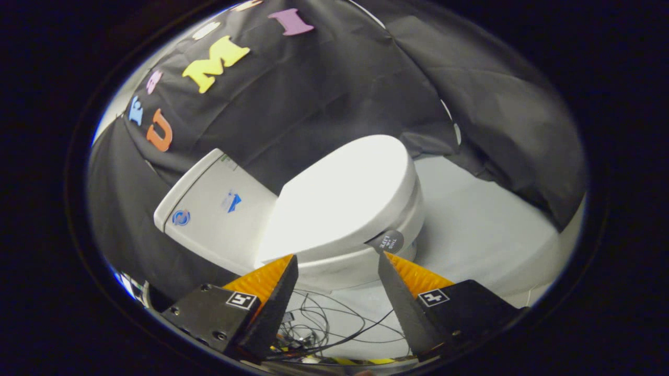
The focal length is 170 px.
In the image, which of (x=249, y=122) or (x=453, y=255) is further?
(x=249, y=122)

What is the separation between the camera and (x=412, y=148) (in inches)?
36.62

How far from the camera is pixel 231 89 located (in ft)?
1.934

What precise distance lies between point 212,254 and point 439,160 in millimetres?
1118

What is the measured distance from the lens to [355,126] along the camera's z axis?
2.973 ft

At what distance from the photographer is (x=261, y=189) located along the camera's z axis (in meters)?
0.611

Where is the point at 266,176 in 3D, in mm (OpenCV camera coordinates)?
(-503, -116, 1091)

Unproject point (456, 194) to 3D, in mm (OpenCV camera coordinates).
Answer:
(537, 17, 634)

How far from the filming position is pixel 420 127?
86.0cm

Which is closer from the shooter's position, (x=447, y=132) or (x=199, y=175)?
(x=199, y=175)

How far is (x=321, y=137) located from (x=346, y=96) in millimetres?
314

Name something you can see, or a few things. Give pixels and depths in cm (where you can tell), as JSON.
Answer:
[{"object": "tank", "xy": [214, 214], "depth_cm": 37.8}, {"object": "white toilet", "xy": [360, 260]}, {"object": "pale floor", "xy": [486, 229]}, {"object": "small dark round tag", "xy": [390, 241]}]

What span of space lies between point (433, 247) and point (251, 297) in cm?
65.1

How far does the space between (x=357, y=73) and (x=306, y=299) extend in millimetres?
1306

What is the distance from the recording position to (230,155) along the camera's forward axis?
90.9cm

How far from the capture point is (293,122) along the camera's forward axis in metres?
0.840

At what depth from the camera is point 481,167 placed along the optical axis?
596 mm

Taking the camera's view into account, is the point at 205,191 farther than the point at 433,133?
No
